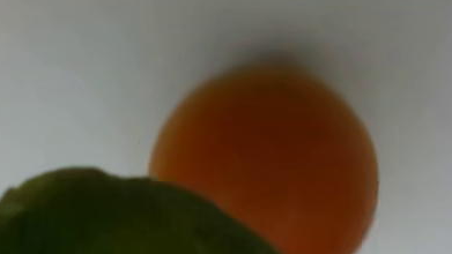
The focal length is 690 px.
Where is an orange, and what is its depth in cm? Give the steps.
Location: (261, 141)
Endpoints: (190, 97), (370, 222)
Size in pixels = √((370 − 190)² + (222 − 97)²) = 219 px
Physical size ≈ 6.3 cm
Depth = focal length × physical size / size in pixels = 690 × 6.3 / 219 = 19.8 cm
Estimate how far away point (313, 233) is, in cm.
18.8
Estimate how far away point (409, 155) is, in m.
0.222
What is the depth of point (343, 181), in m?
0.187
